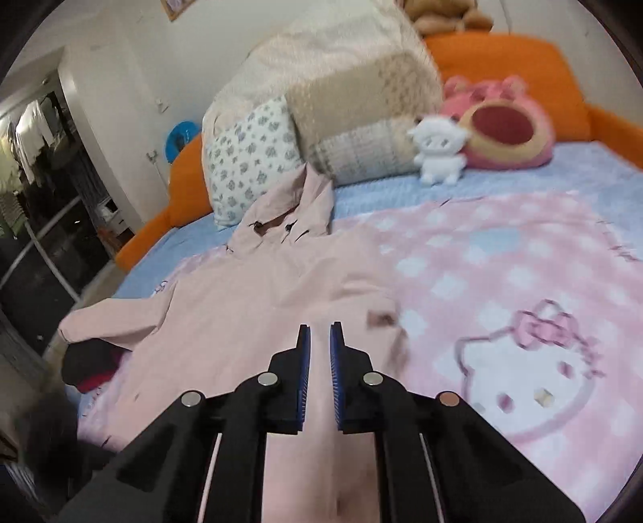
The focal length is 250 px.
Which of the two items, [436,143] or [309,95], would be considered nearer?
[436,143]

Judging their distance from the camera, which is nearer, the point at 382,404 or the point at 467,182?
the point at 382,404

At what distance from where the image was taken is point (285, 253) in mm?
431

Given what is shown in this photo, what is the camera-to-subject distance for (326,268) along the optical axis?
34.7 cm

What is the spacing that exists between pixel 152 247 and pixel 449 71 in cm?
150.5

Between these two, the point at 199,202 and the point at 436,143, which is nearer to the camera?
the point at 436,143

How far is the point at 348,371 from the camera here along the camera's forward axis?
0.290 ft

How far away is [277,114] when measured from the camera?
68.6cm

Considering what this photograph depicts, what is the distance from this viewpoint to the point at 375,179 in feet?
2.15

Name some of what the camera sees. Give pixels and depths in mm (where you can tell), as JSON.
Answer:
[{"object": "white plush", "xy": [440, 150], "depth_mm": 481}, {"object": "blue sheet", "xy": [583, 172]}, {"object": "orange headboard", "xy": [502, 51]}, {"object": "pink plush", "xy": [506, 124], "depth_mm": 385}, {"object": "pink Hello Kitty blanket", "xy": [523, 322], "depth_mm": 184}, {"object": "pale pink hooded jacket", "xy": [256, 297], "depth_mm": 385}]

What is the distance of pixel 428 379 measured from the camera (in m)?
0.20

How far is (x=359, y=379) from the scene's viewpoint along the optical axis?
0.267ft

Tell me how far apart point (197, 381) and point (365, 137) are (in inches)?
25.11

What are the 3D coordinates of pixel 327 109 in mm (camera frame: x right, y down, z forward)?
(17, -426, 579)

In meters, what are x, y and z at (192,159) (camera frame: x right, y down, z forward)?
(-0.657, -0.539, 1.058)

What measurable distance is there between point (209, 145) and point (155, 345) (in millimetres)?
804

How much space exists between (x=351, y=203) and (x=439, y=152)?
0.827 feet

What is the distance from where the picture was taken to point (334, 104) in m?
0.56
